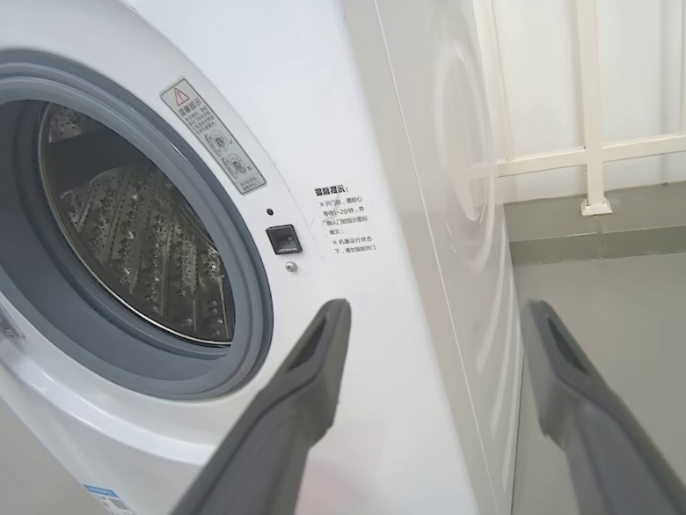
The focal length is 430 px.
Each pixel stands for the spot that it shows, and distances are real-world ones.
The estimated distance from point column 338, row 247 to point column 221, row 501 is 22.1 centimetres.
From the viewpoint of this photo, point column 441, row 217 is 32.1 centimetres away.
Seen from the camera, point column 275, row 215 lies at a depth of 30.9 centimetres.
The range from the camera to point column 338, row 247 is 27.9 centimetres.
